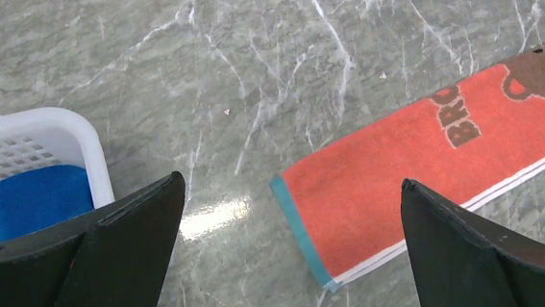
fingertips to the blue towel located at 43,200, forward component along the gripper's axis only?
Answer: Roughly 2.6 inches.
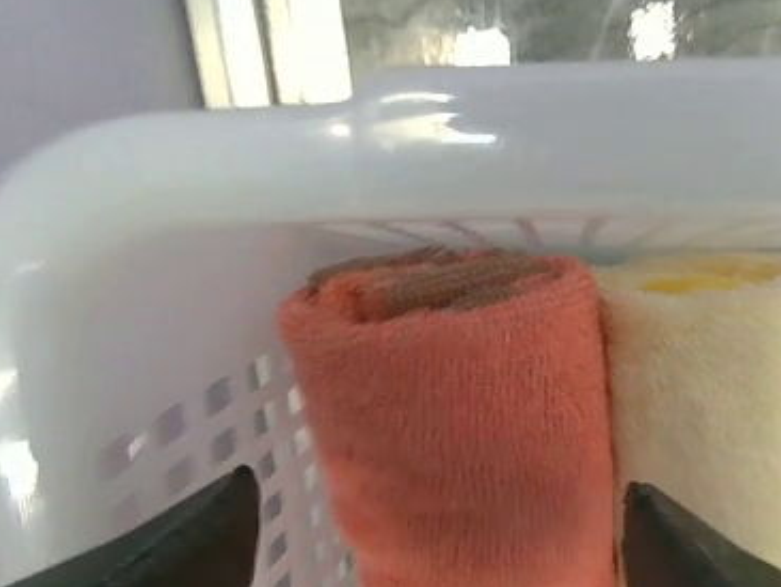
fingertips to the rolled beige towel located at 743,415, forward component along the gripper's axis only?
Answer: Roughly 0.5 inches.
